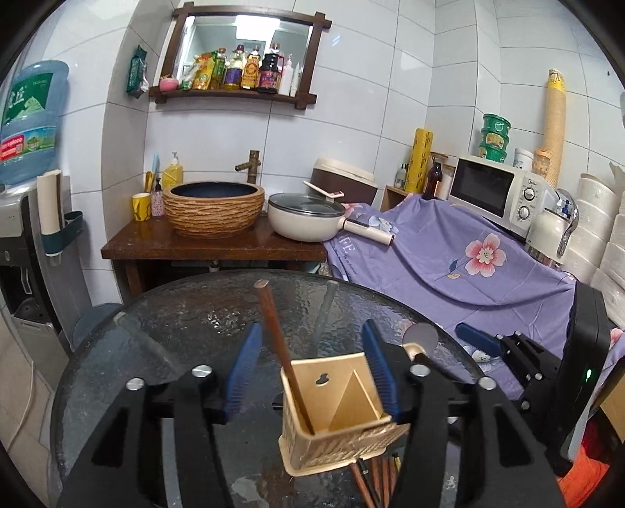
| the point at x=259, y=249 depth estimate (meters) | 0.74 |
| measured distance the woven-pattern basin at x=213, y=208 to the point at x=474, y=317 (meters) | 0.88 |
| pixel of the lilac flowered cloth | x=468, y=265 |
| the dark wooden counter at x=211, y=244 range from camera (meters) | 0.72 |
